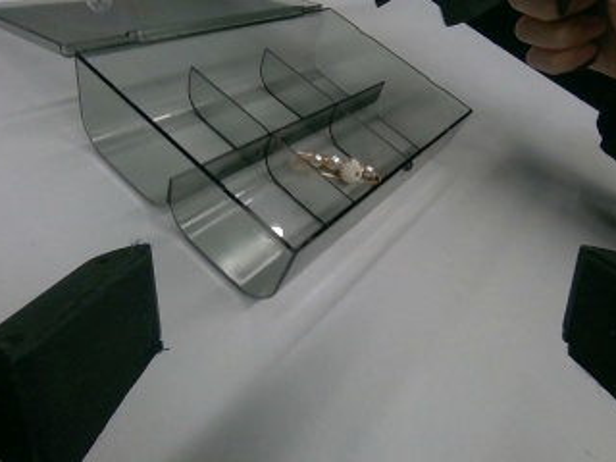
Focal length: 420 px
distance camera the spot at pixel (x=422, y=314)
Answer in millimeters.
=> 205 mm
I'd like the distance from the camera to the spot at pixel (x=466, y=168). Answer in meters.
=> 0.303 m
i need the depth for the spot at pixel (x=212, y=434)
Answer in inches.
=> 5.6 in
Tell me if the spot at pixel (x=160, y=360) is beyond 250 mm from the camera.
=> no
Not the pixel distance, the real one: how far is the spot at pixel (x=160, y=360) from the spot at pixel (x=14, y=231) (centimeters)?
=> 7.7 cm
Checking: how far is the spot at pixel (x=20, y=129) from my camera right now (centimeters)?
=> 19.5 cm
